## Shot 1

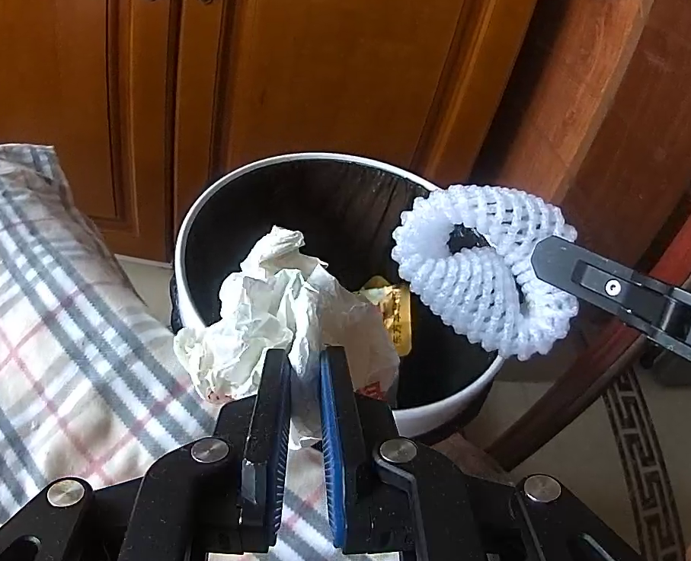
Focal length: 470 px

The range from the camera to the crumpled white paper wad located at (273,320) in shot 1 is 12 centimeters.
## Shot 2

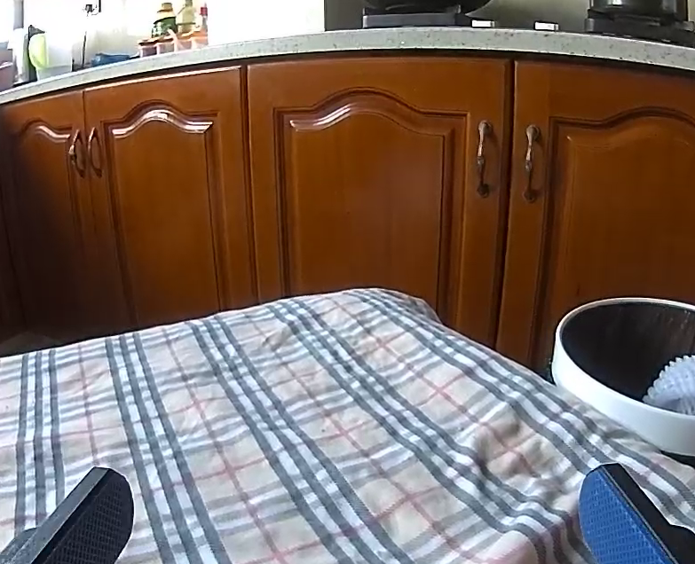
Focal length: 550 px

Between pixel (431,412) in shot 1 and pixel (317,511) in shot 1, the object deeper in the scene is pixel (431,412) in shot 1.
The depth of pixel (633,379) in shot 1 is 99 centimeters.
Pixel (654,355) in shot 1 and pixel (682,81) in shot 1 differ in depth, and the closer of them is pixel (682,81) in shot 1.
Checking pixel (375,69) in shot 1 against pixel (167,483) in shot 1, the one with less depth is pixel (167,483) in shot 1.
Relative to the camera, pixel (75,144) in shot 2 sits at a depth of 115 centimeters.
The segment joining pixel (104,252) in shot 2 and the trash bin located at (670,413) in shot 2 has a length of 121 centimeters.
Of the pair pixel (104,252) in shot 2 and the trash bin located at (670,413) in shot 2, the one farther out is pixel (104,252) in shot 2.
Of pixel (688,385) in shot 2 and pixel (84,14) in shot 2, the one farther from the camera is pixel (84,14) in shot 2.
